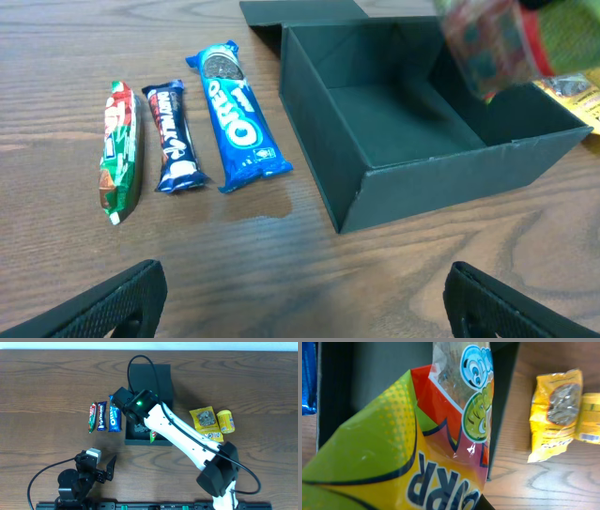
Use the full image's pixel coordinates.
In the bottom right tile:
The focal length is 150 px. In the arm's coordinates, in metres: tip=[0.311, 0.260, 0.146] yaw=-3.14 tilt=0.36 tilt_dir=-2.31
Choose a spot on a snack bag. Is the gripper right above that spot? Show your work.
Snack bag: pixel (395, 449)
Where the gripper would land: (426, 431)
Error right in the picture ≈ -0.028 m
Error up in the picture ≈ 0.032 m (measured parallel to the ground, though from here the point appears below the landing spot)
Picture right, in the arm's axes = (cos(yaw), sin(yaw)) = (cos(-3.14), sin(-3.14)) = (-1.000, -0.002)
Picture up, in the arm's axes = (-sin(yaw), cos(yaw)) = (0.002, -1.000)
Move = error right × picture right + error up × picture up = -0.028 × (-1.000, -0.002) + 0.032 × (0.002, -1.000) = (0.028, -0.032) m
Target = tip + move = (0.311, 0.260) + (0.028, -0.032) = (0.339, 0.228) m
Length of the move = √(0.028² + (-0.032)²) = 0.043 m
Lined up (within 0.02 m)? 0.043 ≥ 0.02, so no
